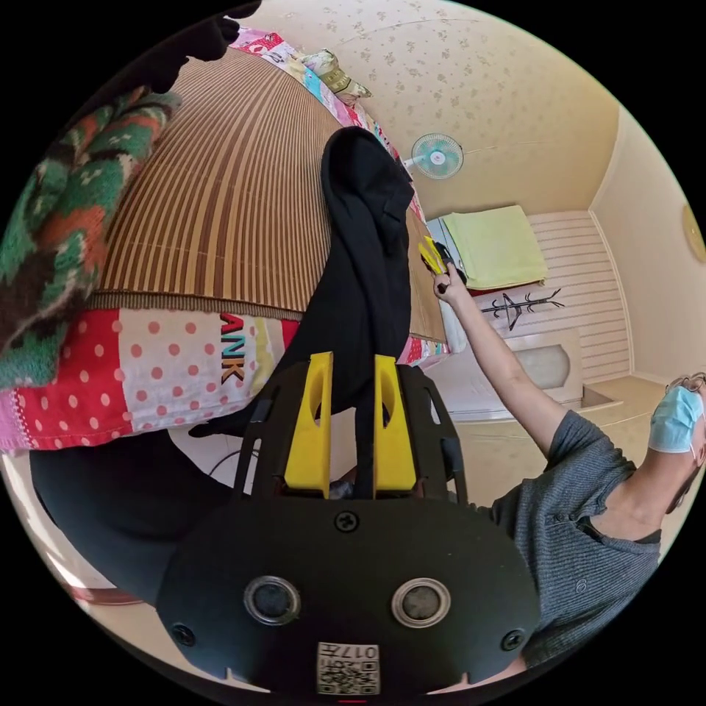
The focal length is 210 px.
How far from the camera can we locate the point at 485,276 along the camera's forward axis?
1.738 meters

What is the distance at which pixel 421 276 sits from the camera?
789 mm

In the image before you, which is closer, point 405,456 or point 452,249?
point 405,456

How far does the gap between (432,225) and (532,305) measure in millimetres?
1384

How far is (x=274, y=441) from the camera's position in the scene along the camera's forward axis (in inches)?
2.83

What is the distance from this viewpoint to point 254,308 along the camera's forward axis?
7.03 inches

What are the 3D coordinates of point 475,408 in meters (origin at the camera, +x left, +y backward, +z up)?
(-1.476, -2.288, -0.587)

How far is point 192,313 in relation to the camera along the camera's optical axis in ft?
0.427

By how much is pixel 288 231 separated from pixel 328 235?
0.299 feet

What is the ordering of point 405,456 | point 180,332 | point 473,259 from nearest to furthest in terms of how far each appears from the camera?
1. point 405,456
2. point 180,332
3. point 473,259

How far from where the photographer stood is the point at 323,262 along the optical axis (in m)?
0.278

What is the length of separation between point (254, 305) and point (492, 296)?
2.480 metres

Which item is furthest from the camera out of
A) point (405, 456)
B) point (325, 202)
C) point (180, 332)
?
point (325, 202)

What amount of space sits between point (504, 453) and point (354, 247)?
140.8cm

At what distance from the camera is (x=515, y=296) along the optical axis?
5.883 feet

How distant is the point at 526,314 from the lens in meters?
1.774

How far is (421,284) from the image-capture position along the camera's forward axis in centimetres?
77.4

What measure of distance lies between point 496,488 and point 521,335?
5.951 ft

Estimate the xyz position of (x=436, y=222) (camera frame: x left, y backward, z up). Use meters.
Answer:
(-0.852, -1.823, 1.473)

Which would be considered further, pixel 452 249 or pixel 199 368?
pixel 452 249

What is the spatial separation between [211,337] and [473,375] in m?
2.633

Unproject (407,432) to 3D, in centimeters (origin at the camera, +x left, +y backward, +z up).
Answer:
(-2.0, -7.7, -2.8)

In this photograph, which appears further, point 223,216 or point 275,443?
point 223,216
